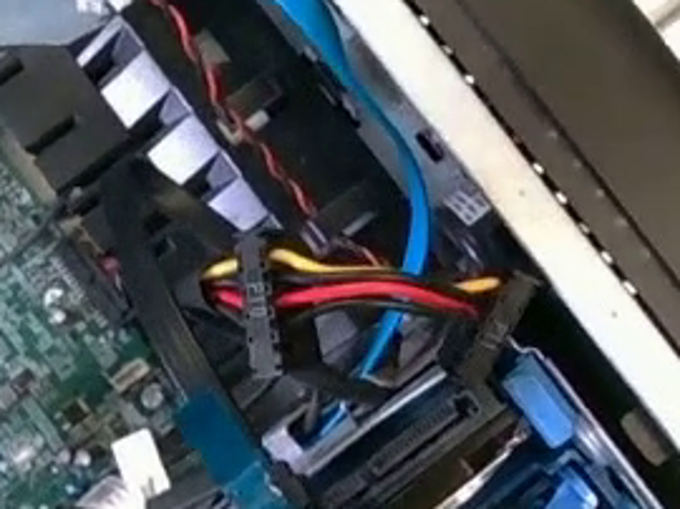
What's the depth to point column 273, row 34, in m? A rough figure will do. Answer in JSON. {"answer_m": 0.26}
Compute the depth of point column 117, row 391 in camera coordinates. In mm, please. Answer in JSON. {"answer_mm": 338}
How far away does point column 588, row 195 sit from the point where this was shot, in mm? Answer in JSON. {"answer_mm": 186}
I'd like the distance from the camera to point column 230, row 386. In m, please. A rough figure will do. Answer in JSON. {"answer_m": 0.17}
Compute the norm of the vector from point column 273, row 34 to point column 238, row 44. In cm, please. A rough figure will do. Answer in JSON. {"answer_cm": 1}
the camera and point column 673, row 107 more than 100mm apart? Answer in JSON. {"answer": true}
